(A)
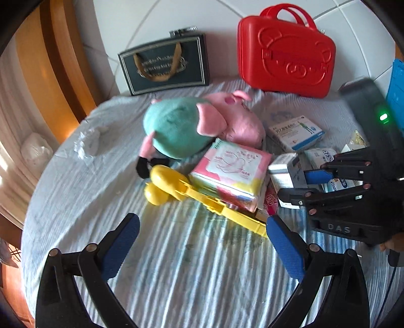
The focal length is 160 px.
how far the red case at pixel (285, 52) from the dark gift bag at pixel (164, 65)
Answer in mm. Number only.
347
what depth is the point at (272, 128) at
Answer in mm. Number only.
255
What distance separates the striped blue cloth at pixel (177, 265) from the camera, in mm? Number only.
154
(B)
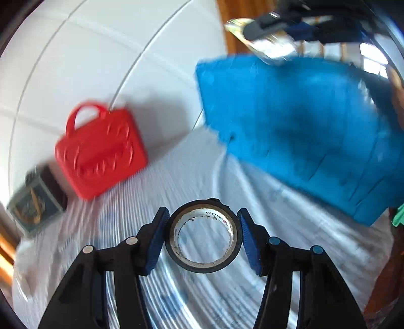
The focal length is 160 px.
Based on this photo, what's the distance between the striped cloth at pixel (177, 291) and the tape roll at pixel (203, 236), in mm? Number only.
121
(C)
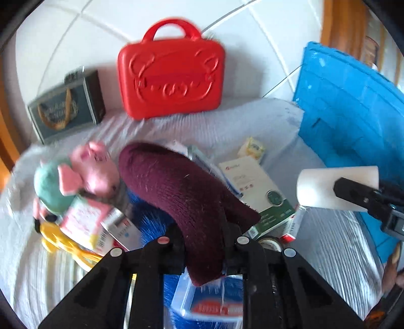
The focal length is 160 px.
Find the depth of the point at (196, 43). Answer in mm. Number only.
290
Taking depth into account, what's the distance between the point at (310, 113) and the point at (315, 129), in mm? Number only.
44
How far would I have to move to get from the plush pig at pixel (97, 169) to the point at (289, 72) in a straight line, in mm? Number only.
860
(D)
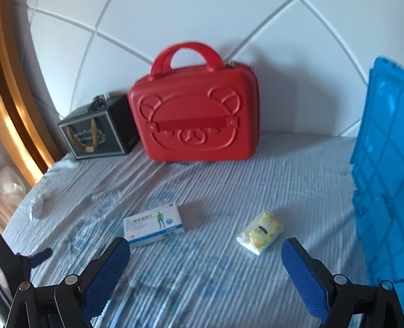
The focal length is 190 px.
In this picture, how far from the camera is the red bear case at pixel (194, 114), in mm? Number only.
396
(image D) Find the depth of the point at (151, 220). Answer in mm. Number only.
357
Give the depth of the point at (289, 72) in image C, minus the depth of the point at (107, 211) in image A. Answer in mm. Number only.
363
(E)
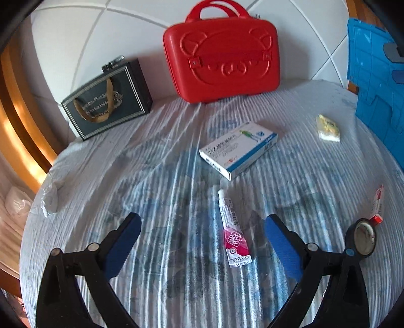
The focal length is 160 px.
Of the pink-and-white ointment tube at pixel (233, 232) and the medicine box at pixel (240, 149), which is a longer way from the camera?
medicine box
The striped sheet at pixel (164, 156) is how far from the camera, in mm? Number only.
276
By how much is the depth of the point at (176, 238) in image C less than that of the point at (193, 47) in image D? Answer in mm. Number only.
270
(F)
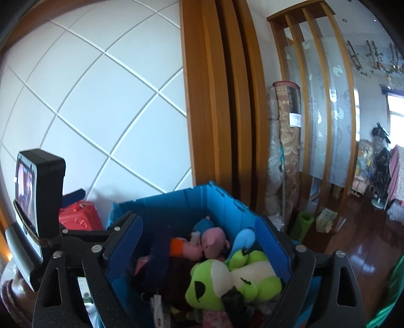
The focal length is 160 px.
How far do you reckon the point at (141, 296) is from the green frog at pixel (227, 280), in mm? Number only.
253
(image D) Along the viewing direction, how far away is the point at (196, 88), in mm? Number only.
360
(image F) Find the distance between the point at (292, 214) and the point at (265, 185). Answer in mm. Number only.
480
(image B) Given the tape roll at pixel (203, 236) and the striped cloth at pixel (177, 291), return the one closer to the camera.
striped cloth
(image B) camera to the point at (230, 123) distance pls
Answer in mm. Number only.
361
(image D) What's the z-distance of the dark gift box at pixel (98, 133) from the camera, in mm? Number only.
552
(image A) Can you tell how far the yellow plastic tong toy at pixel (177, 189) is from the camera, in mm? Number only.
174
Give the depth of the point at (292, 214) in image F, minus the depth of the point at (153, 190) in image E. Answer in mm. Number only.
903
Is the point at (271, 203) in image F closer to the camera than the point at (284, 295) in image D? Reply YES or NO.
NO
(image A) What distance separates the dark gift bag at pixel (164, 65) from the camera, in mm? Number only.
382
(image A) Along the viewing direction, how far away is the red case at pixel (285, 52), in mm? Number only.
263
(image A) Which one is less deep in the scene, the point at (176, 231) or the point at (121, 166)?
point at (176, 231)
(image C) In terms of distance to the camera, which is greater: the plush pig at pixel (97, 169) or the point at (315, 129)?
point at (315, 129)
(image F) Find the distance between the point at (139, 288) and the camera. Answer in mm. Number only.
311
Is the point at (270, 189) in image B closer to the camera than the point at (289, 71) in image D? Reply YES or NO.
YES
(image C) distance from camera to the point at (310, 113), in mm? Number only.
308
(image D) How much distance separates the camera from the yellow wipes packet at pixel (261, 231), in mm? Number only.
297
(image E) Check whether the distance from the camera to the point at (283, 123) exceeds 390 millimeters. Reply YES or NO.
NO
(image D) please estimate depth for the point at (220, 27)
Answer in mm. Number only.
405
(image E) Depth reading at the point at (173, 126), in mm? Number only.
336
